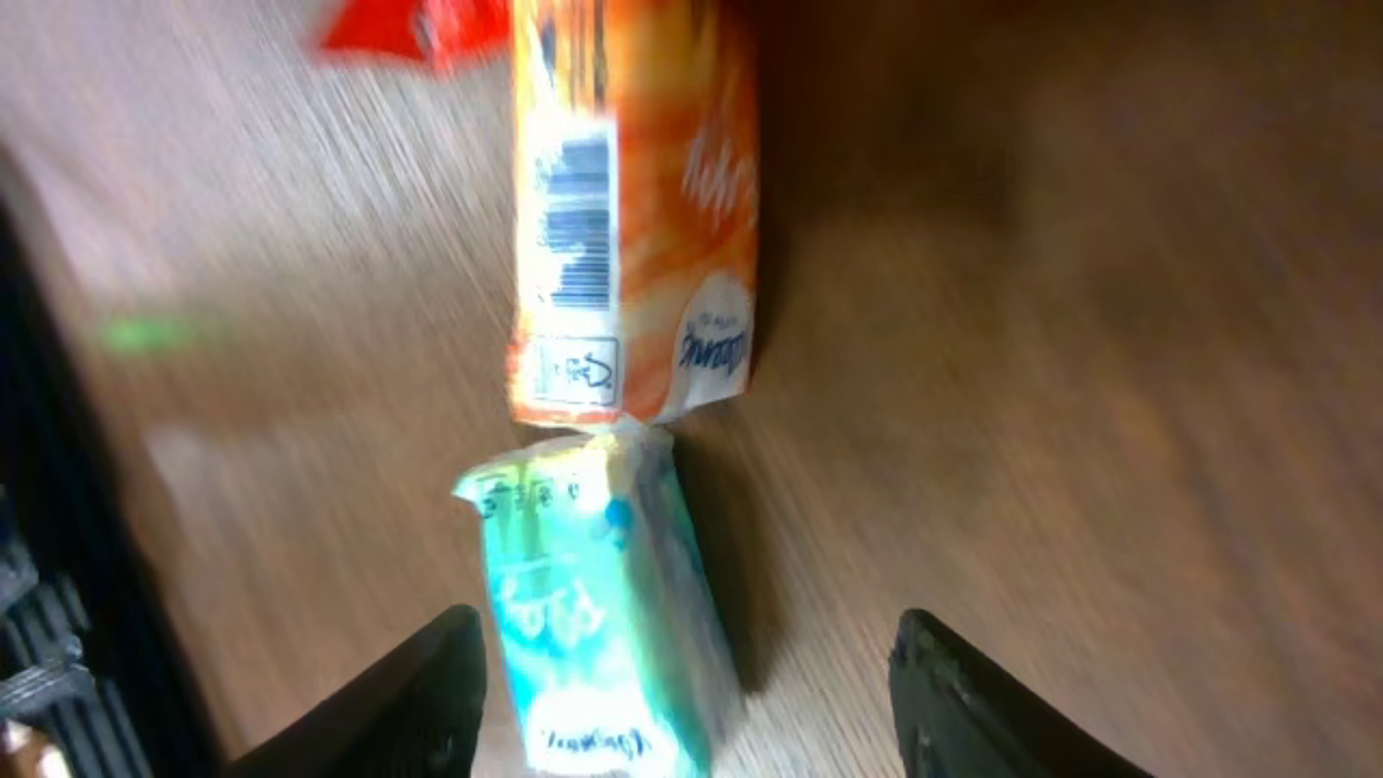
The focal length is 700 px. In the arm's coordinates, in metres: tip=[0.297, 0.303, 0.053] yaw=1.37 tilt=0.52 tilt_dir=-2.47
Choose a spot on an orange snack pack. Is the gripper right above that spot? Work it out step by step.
Orange snack pack: at (636, 89)
Going straight down, the gripper lands at: (804, 519)
Gap right in the picture ≈ -0.015 m
Gap up in the picture ≈ 0.079 m
Picture right, in the arm's axes = (cos(yaw), sin(yaw)) = (cos(1.37), sin(1.37)) = (0.199, 0.980)
Picture up, in the arm's axes = (-sin(yaw), cos(yaw)) = (-0.980, 0.199)
Move = gap right · picture right + gap up · picture up = -0.015 · (0.199, 0.980) + 0.079 · (-0.980, 0.199) = (-0.080, 0.001) m
New position = tip + move = (0.297, 0.303) + (-0.080, 0.001) = (0.217, 0.304) m
Distance to move = √((-0.080)² + 0.001²) = 0.080 m
Lined up (within 0.02 m)? 0.080 ≥ 0.02, so no
